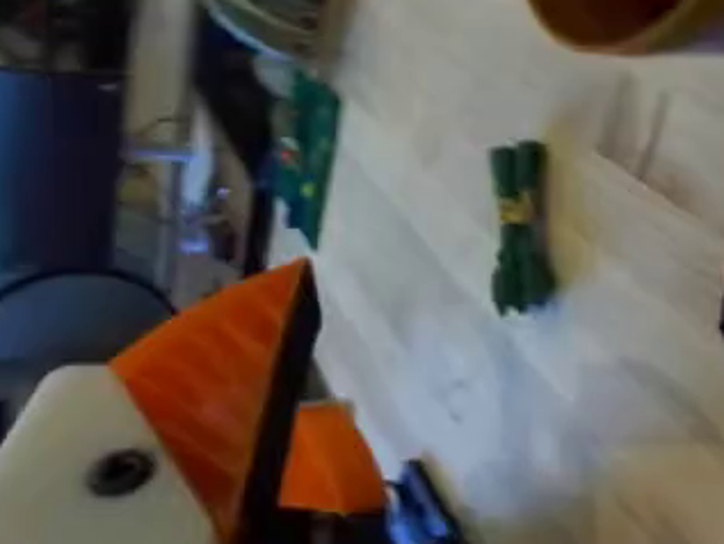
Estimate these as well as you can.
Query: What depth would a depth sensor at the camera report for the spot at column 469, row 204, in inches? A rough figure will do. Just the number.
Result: 22
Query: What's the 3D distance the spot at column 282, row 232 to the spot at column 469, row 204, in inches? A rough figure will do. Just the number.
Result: 18
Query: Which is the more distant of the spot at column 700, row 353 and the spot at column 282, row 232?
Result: spot at column 282, row 232
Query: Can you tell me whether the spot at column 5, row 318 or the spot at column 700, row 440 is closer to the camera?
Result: spot at column 700, row 440
